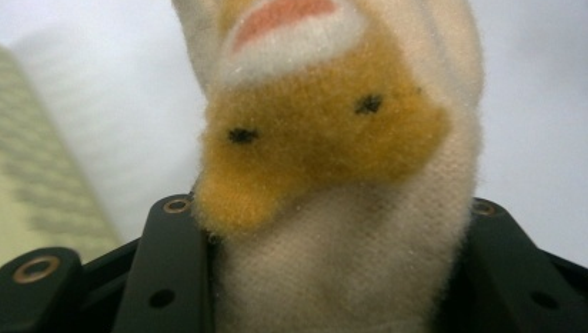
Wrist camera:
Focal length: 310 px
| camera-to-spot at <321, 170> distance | 6.1 cm |
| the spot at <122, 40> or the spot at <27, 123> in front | The spot at <27, 123> |
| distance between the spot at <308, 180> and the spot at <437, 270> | 3.5 cm |
